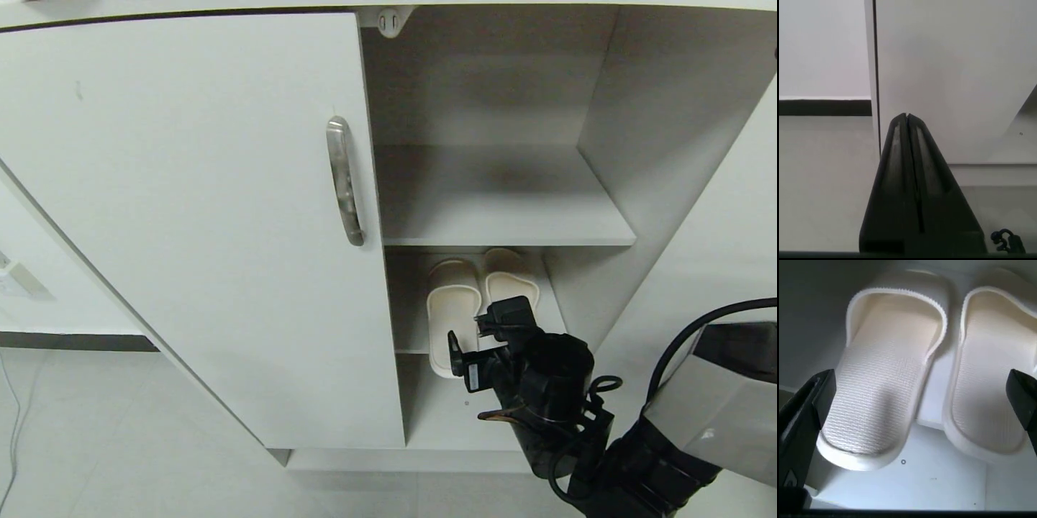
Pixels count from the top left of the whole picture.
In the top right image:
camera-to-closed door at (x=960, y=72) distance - 31.2cm
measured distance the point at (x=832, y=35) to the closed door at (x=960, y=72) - 34.2cm
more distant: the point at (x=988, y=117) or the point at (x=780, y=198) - the point at (x=780, y=198)
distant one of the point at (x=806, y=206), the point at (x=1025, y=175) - the point at (x=1025, y=175)
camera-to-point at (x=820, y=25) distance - 49.3cm
